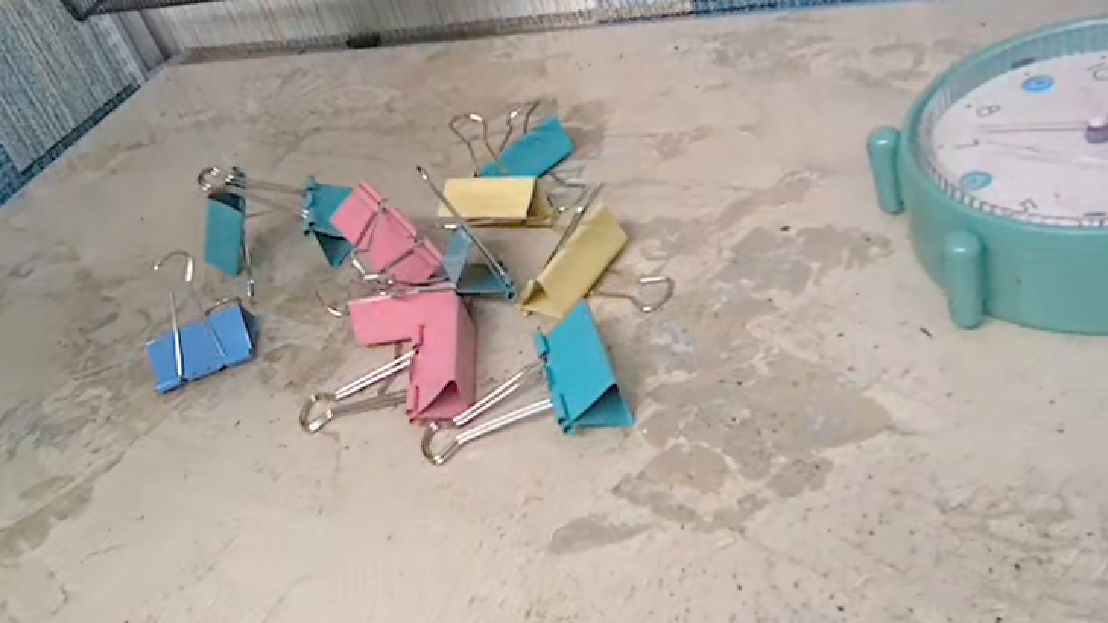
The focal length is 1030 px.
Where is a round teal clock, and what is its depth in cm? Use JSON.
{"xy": [1105, 175], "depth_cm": 33.6}
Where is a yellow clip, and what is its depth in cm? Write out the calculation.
Location: (598, 239)
Opposite edges: (539, 314), (613, 218)
Apparent size = √((613 − 539)² + (314 − 218)²) = 121 px
Physical size ≈ 5.4 cm
Depth = focal length × physical size / apparent size = 1030 × 5.4 / 121 = 46.0 cm
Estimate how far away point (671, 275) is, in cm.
43.1
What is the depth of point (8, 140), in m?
0.84
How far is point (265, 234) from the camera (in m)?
0.59
